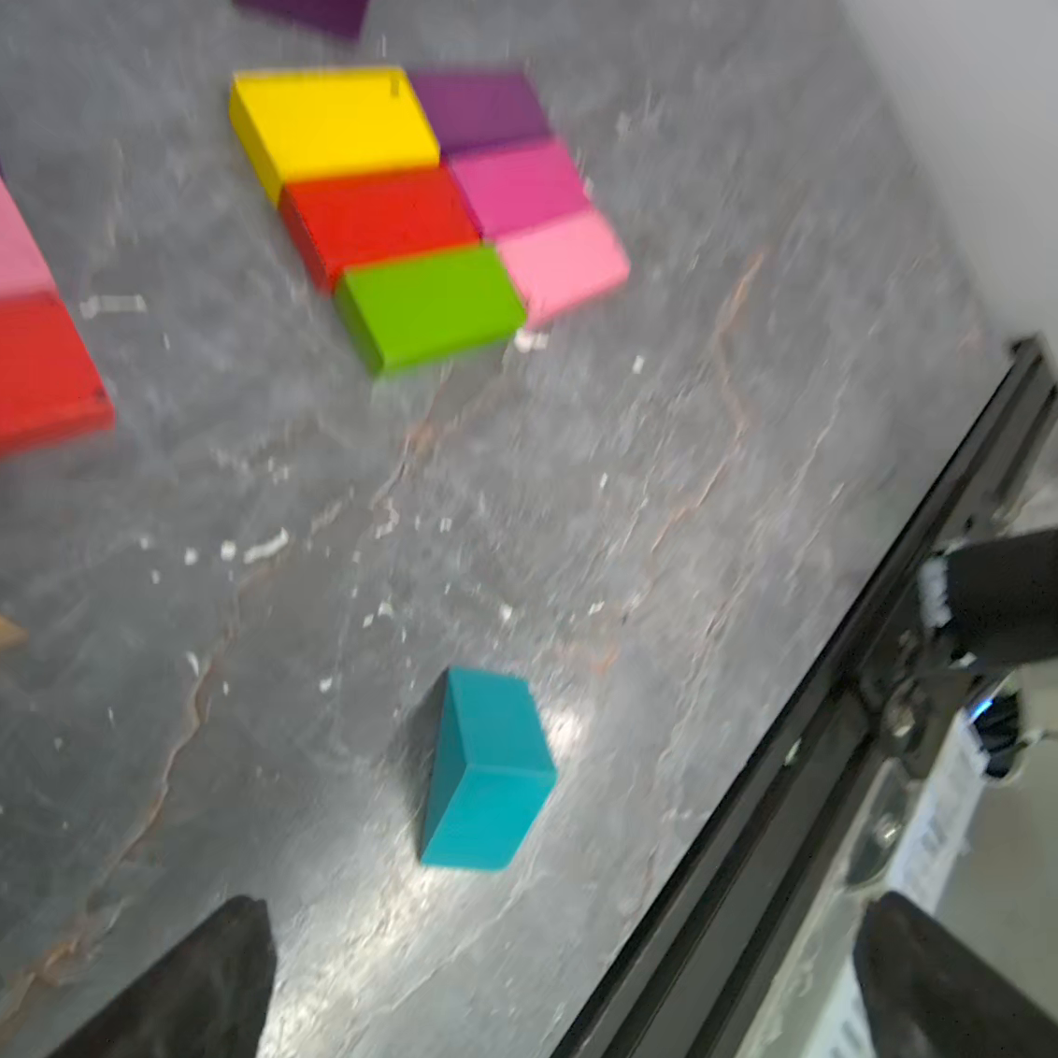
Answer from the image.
A gripper closing on the teal block needs an opening of about 3.7 centimeters.
The longest measurement of the green slab is around 6.2 centimeters.
The real-world distance between the teal block at pixel 495,768 and the green slab at pixel 421,309 is approximately 14.1 centimeters.
The green slab is approximately 3.4 centimeters in width.
